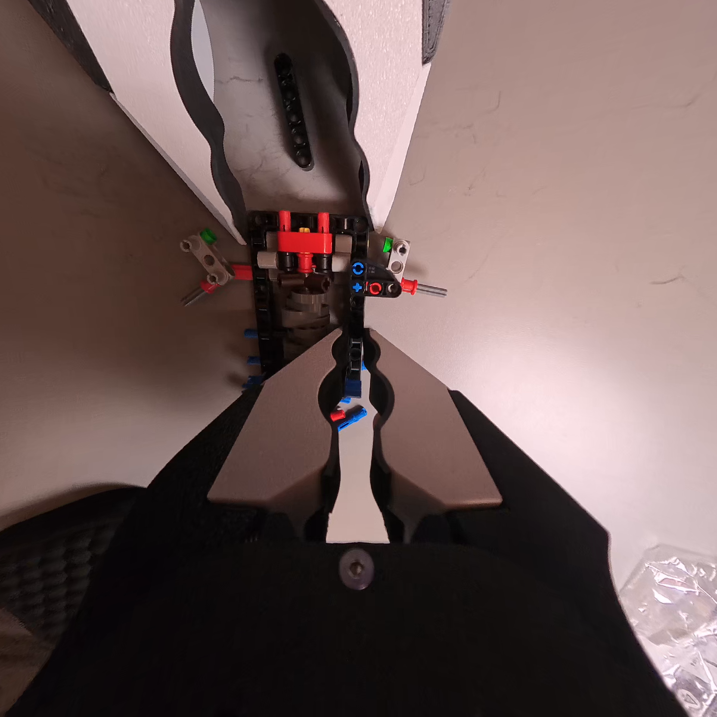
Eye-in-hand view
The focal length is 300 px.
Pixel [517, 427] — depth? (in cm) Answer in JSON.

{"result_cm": 19}

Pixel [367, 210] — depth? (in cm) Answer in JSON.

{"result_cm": 12}

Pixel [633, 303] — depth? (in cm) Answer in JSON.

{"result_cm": 16}

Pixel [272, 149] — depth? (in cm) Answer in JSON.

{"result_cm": 14}

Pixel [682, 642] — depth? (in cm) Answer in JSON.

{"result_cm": 25}

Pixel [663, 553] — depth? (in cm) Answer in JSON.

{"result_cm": 23}

